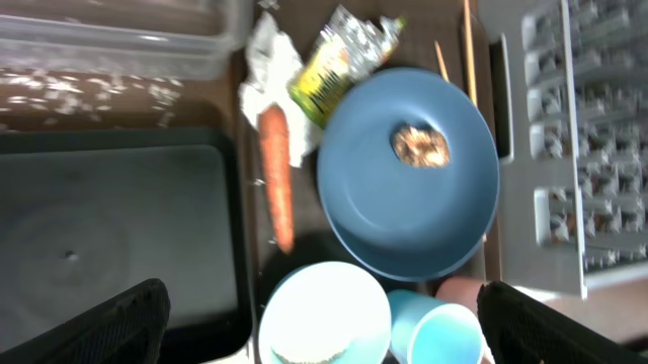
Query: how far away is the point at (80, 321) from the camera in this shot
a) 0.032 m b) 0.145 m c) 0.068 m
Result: c)
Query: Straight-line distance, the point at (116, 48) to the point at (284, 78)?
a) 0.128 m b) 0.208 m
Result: a)
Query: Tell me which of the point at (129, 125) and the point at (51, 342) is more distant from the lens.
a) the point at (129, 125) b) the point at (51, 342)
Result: a)
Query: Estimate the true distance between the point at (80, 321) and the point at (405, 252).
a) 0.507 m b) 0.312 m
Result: b)
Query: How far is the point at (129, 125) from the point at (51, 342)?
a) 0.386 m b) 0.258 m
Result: b)
